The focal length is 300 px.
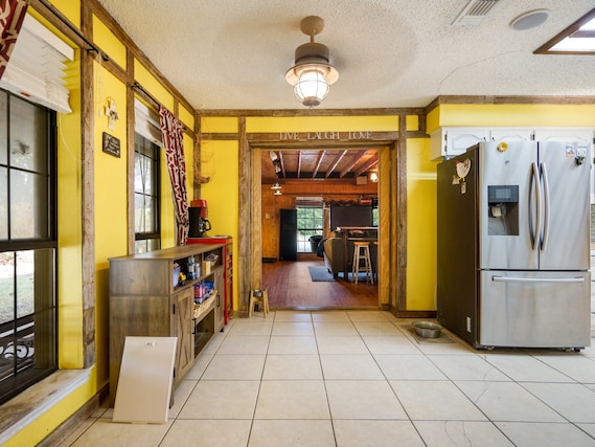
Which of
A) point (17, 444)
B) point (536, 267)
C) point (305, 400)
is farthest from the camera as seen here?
point (536, 267)

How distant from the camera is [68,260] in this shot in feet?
5.83

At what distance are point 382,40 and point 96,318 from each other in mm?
2926

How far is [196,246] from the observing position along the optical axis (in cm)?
287

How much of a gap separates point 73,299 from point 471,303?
3.27m

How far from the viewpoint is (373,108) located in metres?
3.81

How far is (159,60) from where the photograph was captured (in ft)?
8.64

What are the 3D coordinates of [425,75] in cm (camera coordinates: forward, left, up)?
(299, -128, 148)

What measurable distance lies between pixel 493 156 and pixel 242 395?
9.68 feet

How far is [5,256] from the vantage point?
1.52m

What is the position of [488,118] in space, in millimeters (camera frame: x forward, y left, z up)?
(3489, -2228, 1218)

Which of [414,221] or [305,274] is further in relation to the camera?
[305,274]

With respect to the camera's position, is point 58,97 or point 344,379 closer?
point 58,97

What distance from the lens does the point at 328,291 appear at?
5.24 meters

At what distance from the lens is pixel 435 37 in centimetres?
234

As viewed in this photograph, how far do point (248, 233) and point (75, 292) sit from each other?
2.22 m

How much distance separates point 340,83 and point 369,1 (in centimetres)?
116

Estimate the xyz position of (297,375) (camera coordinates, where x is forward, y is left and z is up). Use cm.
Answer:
(233, 0, -119)

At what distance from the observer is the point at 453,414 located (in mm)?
1892

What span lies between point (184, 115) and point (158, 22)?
1429 mm

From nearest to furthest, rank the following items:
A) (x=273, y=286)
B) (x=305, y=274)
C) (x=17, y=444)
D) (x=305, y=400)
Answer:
(x=17, y=444), (x=305, y=400), (x=273, y=286), (x=305, y=274)

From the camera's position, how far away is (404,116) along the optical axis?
150 inches

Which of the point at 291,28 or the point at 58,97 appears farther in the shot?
the point at 291,28
